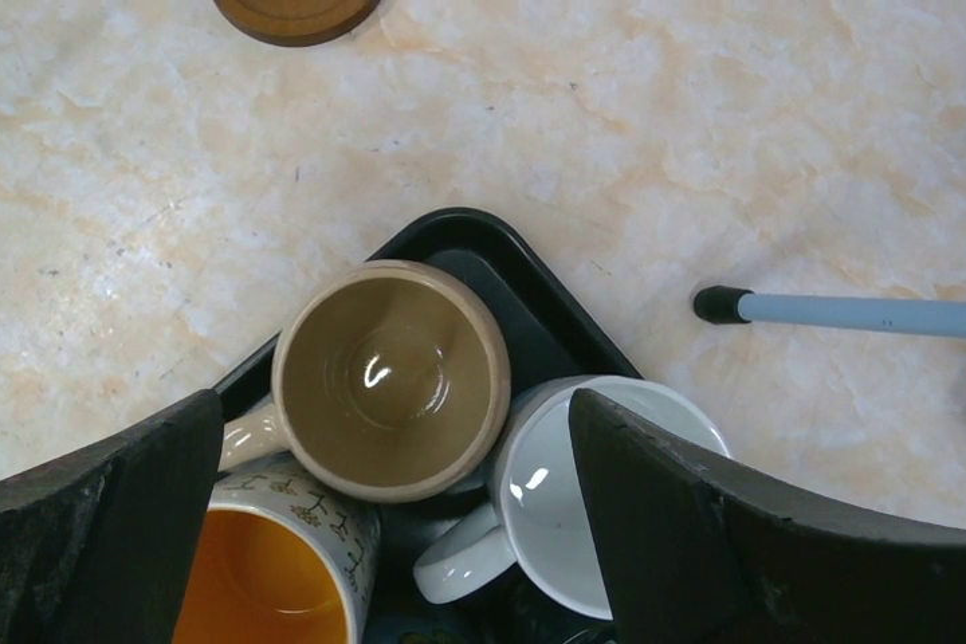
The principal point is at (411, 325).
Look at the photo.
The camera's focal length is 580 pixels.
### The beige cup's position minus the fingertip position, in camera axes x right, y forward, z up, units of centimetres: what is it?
-1.0, 14.5, -2.3

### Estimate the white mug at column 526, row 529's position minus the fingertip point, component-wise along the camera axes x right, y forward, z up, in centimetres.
4.7, 6.7, -5.5

